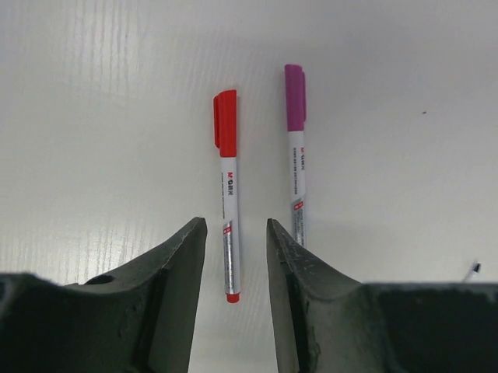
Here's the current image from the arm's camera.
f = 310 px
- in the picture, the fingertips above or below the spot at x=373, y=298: Above.
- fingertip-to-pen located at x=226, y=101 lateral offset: 16 millimeters to the left.
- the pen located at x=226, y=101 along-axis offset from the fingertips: 82 millimeters.
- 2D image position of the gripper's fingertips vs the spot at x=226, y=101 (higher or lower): Lower.
